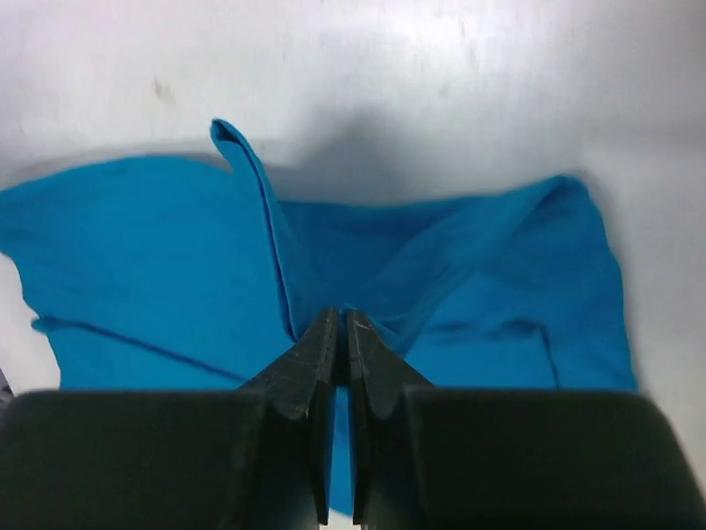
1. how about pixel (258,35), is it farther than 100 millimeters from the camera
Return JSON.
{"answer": true}
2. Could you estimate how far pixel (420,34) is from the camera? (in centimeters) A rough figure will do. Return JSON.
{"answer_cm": 22}
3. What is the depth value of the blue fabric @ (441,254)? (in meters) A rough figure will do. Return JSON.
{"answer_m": 0.26}
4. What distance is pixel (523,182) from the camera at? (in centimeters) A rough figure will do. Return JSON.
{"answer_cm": 22}
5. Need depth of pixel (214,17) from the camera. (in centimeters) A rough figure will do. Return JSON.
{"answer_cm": 26}
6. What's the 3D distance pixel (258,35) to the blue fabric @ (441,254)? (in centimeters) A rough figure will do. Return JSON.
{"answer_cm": 17}
